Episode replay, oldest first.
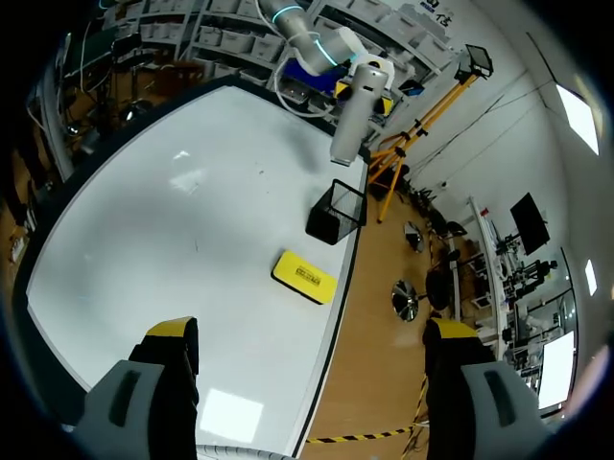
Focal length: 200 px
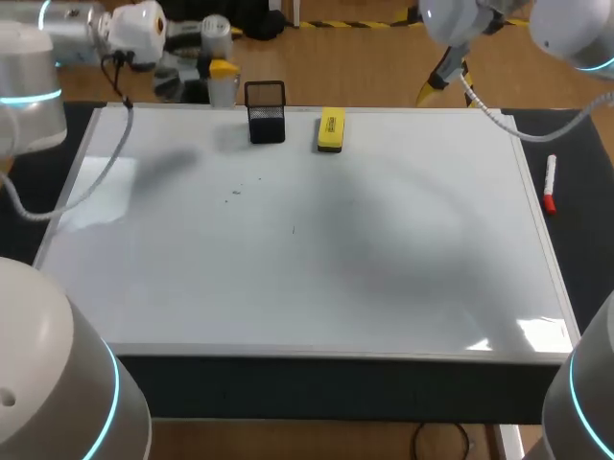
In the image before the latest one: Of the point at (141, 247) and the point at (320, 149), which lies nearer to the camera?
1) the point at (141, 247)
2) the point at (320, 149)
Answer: 1) the point at (141, 247)
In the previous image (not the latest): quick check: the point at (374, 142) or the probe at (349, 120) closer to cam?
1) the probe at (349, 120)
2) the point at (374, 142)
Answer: 1) the probe at (349, 120)
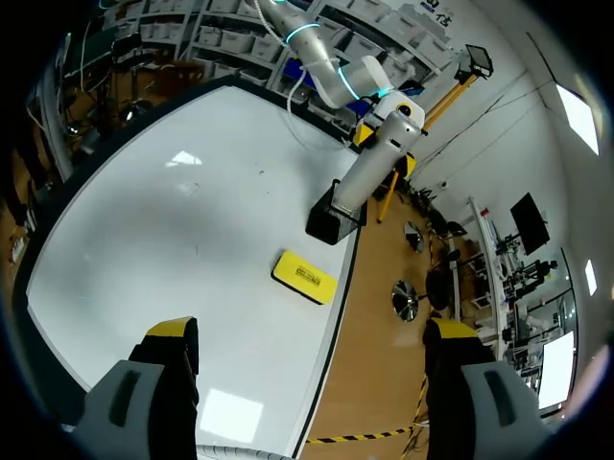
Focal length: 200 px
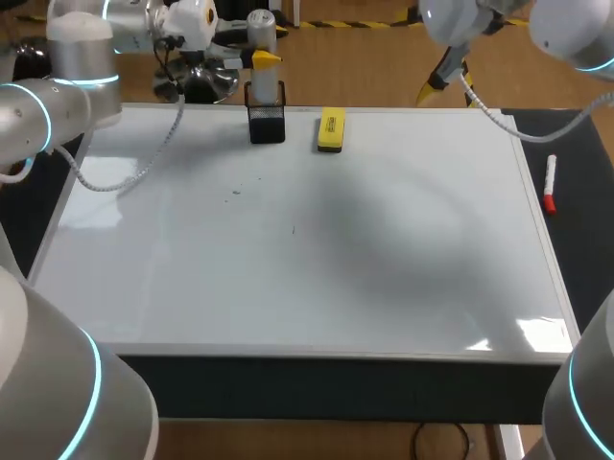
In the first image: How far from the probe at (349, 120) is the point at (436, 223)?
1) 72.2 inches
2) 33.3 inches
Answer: 1) 72.2 inches
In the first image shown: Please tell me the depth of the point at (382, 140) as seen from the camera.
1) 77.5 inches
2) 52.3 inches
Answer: 1) 77.5 inches
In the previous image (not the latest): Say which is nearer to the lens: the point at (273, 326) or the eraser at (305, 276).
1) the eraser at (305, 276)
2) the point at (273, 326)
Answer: 2) the point at (273, 326)
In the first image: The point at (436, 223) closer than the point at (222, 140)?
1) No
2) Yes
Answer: 1) No
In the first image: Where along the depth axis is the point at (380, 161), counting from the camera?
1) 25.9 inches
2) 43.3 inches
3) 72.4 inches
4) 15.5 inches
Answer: 3) 72.4 inches
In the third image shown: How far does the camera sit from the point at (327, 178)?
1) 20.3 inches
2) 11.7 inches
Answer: 1) 20.3 inches
